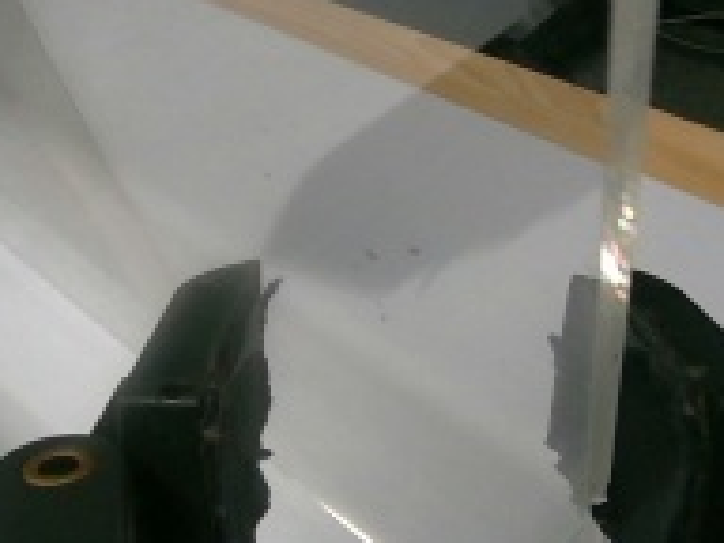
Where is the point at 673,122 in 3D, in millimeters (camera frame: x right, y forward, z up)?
(140, 376, 67)

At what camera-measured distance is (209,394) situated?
0.076 meters

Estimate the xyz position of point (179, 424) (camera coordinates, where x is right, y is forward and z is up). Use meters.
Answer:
(-0.016, 0.073, -0.014)

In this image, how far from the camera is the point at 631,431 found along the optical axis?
0.085 m

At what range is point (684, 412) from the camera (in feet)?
0.249

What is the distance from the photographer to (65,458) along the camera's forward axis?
0.233 feet

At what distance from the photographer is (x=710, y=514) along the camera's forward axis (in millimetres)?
74

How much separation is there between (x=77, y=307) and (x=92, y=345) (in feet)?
0.060

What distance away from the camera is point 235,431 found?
8.1 cm

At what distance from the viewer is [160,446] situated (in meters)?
0.073

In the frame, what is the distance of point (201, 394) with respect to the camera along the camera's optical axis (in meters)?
0.075

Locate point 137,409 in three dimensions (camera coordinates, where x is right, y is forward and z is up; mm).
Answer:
(-20, 73, -12)

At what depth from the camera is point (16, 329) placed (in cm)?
25.3
